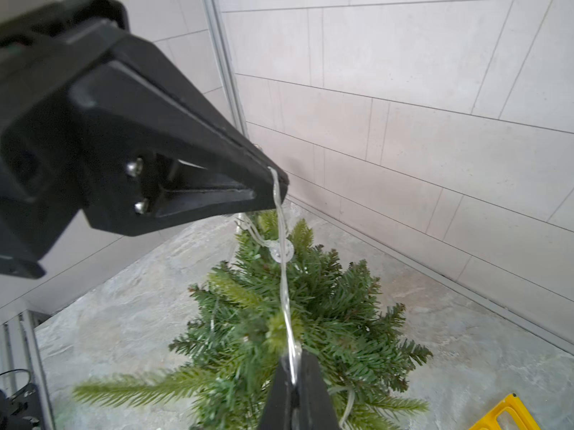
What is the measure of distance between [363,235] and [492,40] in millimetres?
445

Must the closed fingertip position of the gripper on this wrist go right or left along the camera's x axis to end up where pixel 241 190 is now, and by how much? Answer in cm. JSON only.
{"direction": "left", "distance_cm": 2.6}

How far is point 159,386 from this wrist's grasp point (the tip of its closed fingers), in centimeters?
12.5

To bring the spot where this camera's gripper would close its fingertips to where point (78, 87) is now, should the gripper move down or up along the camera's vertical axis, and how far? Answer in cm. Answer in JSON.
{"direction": "up", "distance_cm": 9.3}

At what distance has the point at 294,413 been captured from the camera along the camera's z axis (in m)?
0.07

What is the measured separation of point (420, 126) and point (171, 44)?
0.62 m

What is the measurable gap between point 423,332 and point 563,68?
429 mm

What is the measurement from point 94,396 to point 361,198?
0.60 m

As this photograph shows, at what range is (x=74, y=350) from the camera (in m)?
0.55

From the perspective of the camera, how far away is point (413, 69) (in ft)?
1.33

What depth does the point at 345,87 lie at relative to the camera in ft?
1.67

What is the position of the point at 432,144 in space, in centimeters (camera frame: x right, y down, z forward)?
(27.1, -12.0, 44.1)

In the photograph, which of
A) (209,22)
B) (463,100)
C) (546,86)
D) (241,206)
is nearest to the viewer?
(241,206)

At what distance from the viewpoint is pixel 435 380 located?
1.323 feet

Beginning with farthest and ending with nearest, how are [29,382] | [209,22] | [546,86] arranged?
[209,22] → [29,382] → [546,86]

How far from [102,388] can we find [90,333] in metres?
0.57

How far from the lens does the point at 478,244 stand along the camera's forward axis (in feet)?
1.54

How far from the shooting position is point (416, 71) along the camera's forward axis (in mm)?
402

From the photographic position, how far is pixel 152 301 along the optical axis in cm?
61.1

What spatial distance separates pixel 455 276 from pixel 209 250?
646 mm

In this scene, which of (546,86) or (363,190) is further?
(363,190)

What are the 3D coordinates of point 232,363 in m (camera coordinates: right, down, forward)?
(-0.039, 0.100, 0.170)

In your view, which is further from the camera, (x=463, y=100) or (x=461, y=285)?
(x=461, y=285)

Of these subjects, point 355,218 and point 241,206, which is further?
point 355,218

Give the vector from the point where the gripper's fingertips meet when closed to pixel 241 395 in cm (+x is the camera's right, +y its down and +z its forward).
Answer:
(-3.5, 5.7, 6.5)

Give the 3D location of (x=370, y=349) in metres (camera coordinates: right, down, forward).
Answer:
(0.075, 0.112, 0.206)

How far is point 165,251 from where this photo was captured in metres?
0.73
